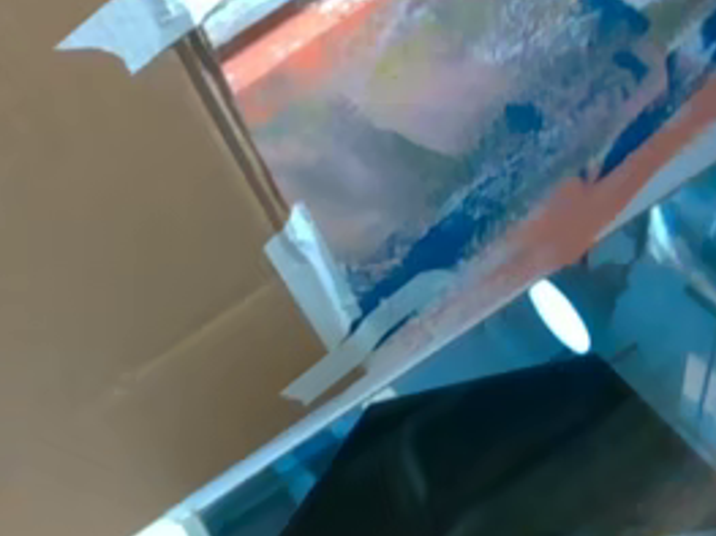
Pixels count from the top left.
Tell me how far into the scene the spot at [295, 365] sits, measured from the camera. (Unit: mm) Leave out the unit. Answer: 822
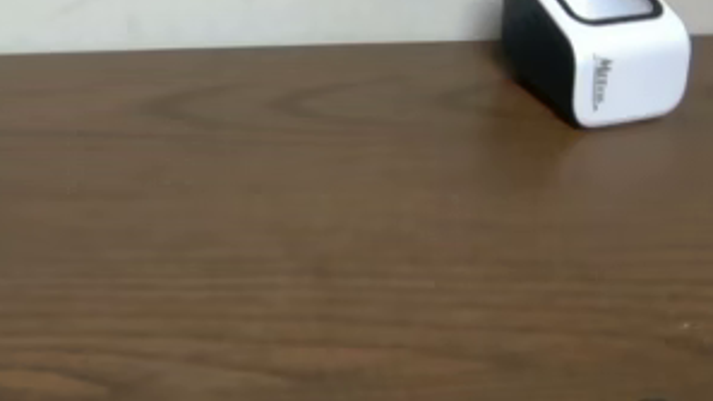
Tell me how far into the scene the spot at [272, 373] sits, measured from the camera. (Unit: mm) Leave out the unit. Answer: 325
